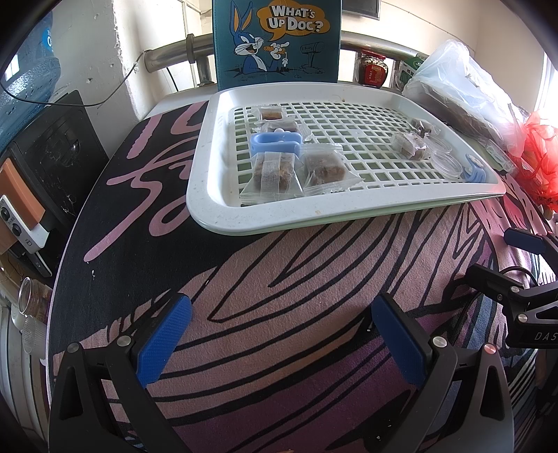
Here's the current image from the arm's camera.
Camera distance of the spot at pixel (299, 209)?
10 centimetres
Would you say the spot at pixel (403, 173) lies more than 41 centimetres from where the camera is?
no
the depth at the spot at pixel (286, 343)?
10 centimetres
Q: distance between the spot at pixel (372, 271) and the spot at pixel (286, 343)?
7 centimetres
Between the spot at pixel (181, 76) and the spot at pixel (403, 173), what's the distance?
76 centimetres
